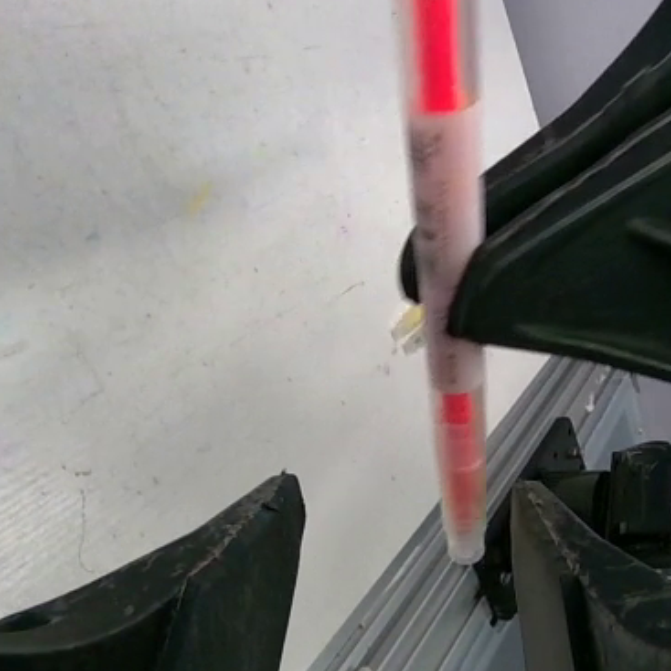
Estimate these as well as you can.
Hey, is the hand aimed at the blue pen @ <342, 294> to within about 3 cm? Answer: not in frame
Please report the left/right offset of the pen @ <443, 244> from the gripper. Answer: right by 0.7 cm
